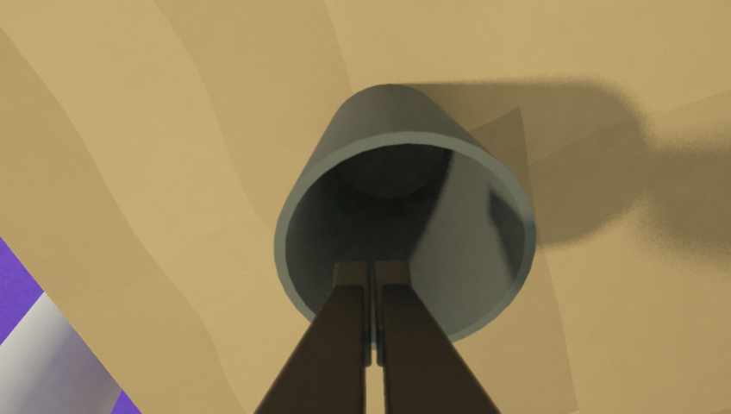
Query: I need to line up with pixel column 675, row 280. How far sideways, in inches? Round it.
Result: Right by 6 in.
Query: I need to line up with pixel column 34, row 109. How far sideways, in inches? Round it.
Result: Left by 5 in.
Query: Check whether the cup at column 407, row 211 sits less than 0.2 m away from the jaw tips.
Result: Yes.
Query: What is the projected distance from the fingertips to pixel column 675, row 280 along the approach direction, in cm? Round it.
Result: About 10 cm.
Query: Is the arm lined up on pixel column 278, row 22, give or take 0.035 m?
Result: No.
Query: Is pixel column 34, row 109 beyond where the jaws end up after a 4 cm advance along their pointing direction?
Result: Yes.
